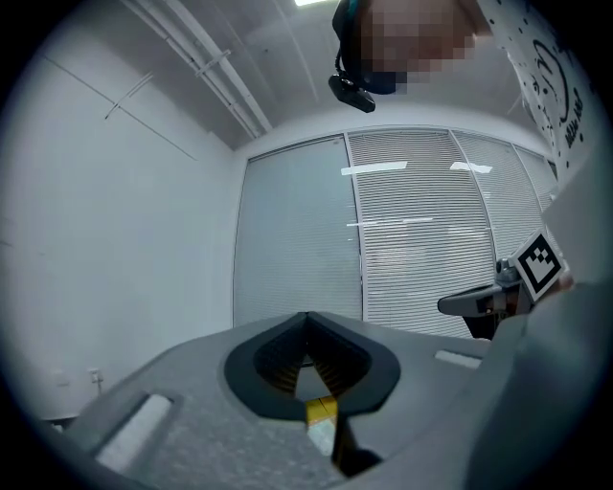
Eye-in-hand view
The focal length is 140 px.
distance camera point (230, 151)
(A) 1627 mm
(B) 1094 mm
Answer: (A) 1627 mm
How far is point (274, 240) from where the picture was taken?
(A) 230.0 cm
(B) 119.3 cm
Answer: (B) 119.3 cm
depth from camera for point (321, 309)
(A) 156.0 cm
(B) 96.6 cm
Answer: (B) 96.6 cm
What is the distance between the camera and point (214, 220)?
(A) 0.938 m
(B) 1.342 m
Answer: (B) 1.342 m
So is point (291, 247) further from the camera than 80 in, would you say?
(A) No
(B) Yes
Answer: (A) No
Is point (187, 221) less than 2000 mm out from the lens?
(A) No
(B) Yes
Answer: (B) Yes
